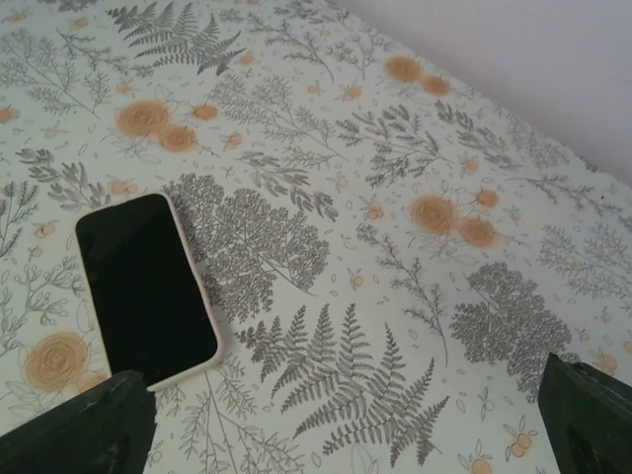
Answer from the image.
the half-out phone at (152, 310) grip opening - 3in
